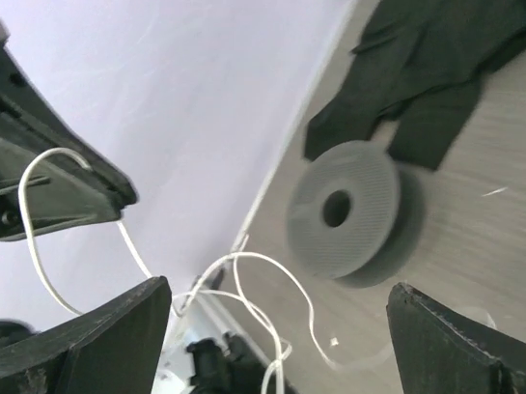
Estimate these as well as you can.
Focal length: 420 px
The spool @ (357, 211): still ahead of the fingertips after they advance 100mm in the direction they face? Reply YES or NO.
YES
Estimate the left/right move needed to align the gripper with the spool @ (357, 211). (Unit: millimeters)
right 99
